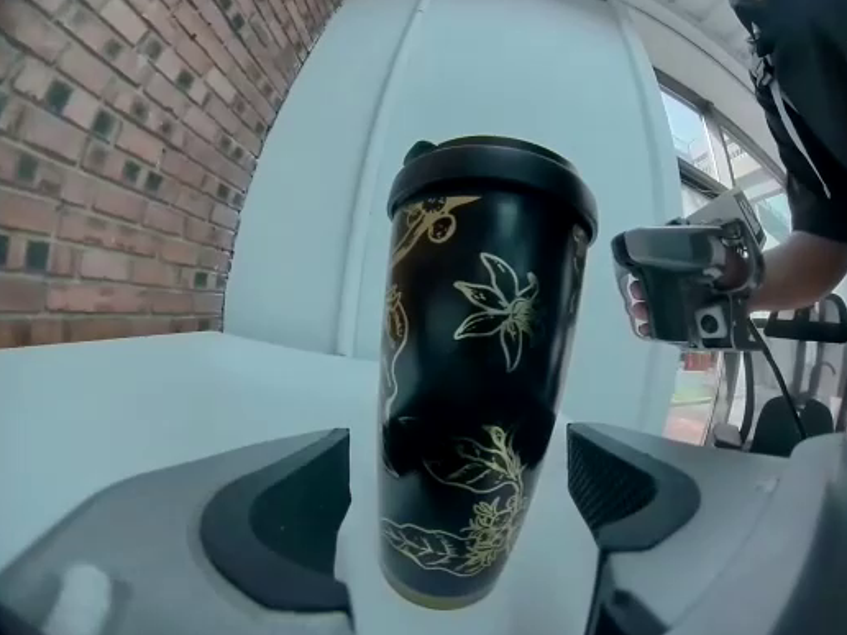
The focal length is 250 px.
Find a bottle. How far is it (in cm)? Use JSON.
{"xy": [489, 370], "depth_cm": 6.8}
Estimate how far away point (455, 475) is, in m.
0.070
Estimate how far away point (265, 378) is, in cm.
31.9
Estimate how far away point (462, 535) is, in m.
0.070
